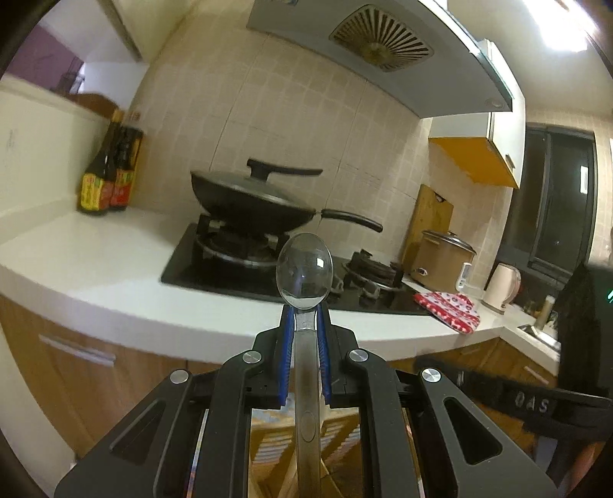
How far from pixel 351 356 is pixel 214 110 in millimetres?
828

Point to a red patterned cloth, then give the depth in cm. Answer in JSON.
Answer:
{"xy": [450, 310], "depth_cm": 55.1}

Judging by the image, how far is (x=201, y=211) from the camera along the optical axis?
2.399 ft

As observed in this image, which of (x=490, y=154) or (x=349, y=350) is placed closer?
(x=349, y=350)

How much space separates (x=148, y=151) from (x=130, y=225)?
32.5 centimetres

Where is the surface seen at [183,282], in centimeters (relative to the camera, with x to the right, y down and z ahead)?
(-17.6, 4.1, 30.3)

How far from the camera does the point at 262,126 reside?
71.6cm

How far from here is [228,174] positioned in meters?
0.47

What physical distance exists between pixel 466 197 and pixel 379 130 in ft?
2.62

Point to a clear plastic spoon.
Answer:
(305,274)

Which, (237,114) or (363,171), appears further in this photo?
(363,171)

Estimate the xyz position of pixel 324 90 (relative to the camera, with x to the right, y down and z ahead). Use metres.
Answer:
(0.068, -0.621, 0.740)

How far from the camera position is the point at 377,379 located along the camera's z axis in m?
0.07

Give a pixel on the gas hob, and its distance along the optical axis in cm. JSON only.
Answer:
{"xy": [215, 261], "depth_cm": 42.8}

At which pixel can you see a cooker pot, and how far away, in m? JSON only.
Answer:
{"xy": [444, 261], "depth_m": 0.832}

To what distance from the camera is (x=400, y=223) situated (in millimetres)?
1054

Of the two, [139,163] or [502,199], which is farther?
[502,199]

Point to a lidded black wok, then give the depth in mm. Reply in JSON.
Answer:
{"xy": [255, 203], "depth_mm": 412}

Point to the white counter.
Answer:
[96,264]

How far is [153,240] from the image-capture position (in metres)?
0.42

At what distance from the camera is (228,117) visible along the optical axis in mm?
664

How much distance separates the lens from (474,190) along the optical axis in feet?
3.86

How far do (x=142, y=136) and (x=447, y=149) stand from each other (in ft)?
4.32
